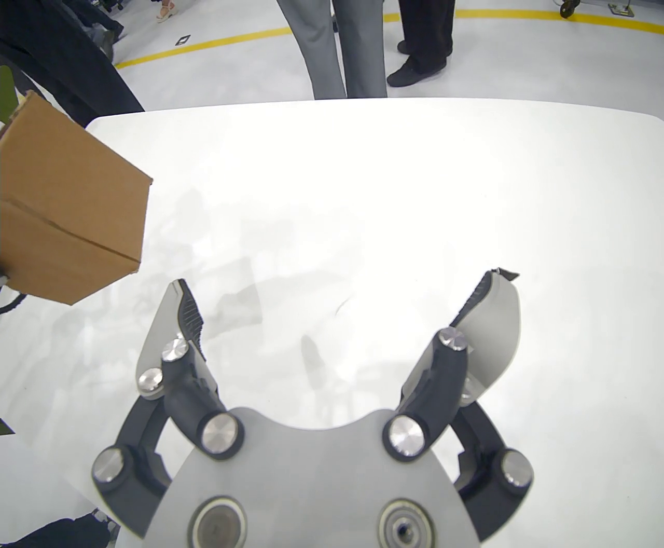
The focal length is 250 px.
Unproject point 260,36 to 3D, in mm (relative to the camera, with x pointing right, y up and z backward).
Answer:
(-401, 1479, -1581)

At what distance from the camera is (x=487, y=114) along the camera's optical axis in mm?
296

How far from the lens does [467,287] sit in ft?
0.793

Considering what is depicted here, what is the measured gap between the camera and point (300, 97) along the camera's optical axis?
128.5cm

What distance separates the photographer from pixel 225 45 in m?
1.650

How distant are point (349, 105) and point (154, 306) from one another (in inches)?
15.26

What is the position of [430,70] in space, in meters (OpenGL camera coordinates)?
(0.484, 0.843, -1.057)

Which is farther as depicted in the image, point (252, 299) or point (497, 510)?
point (252, 299)

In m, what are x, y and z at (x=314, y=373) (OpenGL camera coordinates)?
(-0.008, -0.116, -0.251)

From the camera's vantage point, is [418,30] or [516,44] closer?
[418,30]

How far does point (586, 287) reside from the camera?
0.214 meters

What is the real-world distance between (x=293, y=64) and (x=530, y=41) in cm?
122.0

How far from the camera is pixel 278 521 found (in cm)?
4.5

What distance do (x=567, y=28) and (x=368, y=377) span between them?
191.4 cm

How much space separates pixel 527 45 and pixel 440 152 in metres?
1.446

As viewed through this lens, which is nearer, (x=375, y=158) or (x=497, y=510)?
(x=497, y=510)

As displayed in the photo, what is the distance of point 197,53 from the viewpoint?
1.706 metres

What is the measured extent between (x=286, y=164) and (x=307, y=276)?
168 mm

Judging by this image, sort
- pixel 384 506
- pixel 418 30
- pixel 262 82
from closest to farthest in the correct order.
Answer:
pixel 384 506, pixel 418 30, pixel 262 82

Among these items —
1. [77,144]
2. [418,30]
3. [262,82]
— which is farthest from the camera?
[262,82]

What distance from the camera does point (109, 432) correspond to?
0.934 feet

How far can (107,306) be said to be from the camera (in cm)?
34.5

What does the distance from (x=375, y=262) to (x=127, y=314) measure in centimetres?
33.6
